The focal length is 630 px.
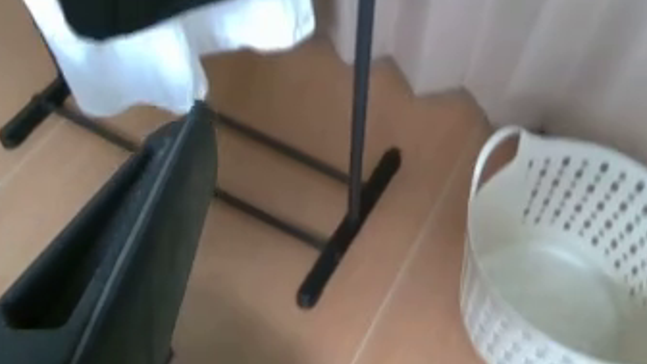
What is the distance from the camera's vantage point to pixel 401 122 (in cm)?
142.4

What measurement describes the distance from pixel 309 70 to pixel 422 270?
551mm

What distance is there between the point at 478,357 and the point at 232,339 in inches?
18.20

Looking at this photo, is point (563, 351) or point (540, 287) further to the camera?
point (540, 287)

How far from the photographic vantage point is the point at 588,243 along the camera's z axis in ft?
3.959

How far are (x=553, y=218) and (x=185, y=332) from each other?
29.05 inches

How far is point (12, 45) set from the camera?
1.529m

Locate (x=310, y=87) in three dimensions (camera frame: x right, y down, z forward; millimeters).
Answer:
(-26, -218, 1460)

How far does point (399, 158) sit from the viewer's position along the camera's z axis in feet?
4.512

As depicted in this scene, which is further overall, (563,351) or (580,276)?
(580,276)

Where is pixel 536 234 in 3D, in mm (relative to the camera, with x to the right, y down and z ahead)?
(435, 108, 1241)

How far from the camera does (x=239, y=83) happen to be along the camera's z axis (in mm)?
1465

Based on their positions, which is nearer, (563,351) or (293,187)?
(563,351)

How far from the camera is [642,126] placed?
4.002ft

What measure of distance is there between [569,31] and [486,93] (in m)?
0.293

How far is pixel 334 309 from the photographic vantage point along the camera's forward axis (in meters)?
1.216

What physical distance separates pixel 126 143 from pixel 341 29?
529 mm

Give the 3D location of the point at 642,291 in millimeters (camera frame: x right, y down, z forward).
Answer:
(594, 206, 1108)

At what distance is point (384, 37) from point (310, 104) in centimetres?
23.8

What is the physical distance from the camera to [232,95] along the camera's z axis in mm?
1450

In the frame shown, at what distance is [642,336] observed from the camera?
105.8 centimetres
